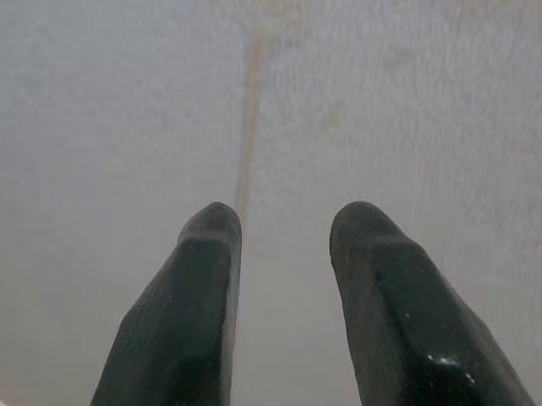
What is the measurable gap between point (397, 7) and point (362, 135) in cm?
5.2

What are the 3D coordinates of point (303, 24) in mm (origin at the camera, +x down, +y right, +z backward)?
(-73, 13, -172)

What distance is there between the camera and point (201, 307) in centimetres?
6.2

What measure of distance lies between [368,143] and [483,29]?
5.9 centimetres

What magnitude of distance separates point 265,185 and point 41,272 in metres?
0.246

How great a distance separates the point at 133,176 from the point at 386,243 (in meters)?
0.202

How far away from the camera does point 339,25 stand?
16.8 cm

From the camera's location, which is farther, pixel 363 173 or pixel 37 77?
pixel 37 77

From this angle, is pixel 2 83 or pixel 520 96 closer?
pixel 520 96

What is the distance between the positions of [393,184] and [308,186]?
0.040m

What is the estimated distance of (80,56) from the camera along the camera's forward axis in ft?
0.720

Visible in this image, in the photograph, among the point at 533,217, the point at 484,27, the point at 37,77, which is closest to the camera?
the point at 484,27

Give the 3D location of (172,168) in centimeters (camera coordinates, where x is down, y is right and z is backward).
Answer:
(-1.9, -5.6, -23.6)

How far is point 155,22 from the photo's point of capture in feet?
0.638

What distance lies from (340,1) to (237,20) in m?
0.045

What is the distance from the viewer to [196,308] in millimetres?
62

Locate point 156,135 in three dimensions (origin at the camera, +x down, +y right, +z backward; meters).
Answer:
(-0.037, -0.063, -0.228)

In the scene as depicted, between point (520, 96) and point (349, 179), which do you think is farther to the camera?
point (349, 179)

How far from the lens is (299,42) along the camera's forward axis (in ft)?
0.580

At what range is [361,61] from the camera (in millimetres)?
171

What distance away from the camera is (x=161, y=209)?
0.256 metres

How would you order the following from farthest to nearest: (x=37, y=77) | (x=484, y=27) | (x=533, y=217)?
(x=37, y=77) → (x=533, y=217) → (x=484, y=27)

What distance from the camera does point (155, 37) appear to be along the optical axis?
0.199 m
